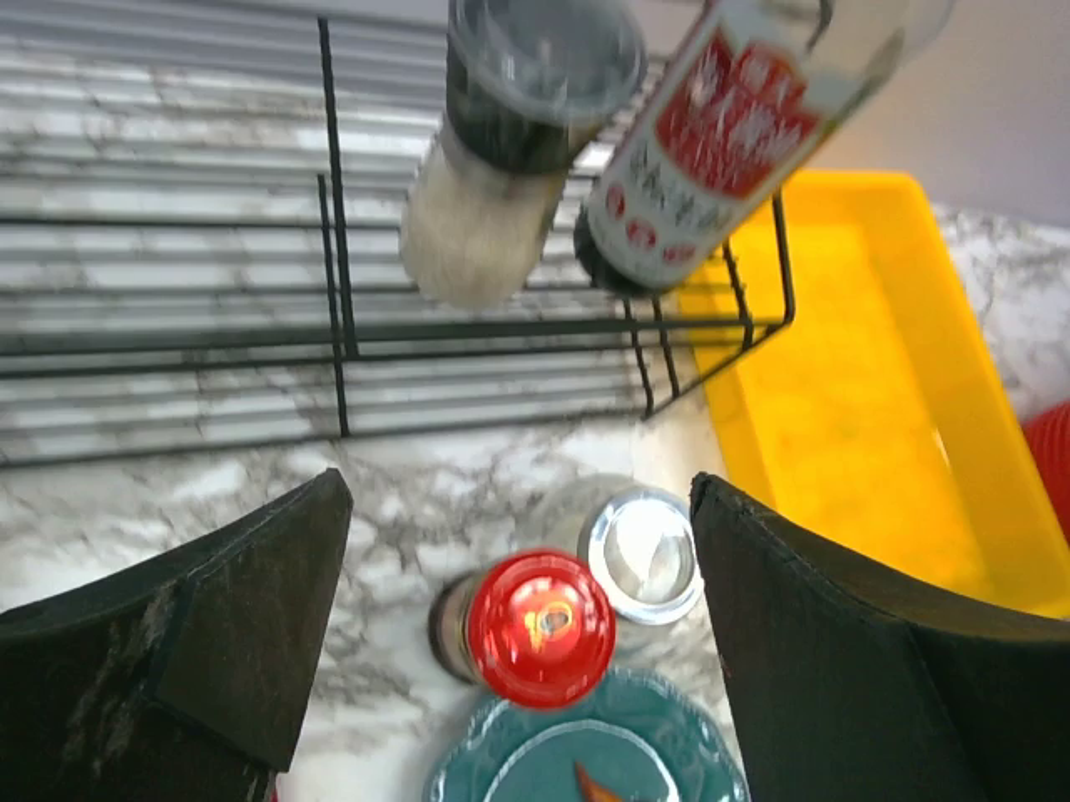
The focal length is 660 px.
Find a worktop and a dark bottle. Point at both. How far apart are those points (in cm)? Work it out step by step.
Worktop: pixel (502, 483), depth ≈ 43.2 cm
Dark bottle: pixel (738, 124), depth ≈ 22.0 cm
Offset across the image ≈ 17.2 cm
Depth offset = 43.2 − 22.0 = 21.2 cm
Straight-line distance = √(offset across the image² + depth offset²) = √(17.2² + 21.2²) = 27.3 cm
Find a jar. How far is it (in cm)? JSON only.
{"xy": [540, 627], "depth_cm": 27.5}
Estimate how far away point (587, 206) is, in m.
0.310
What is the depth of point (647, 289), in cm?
31.2
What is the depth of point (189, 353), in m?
0.395
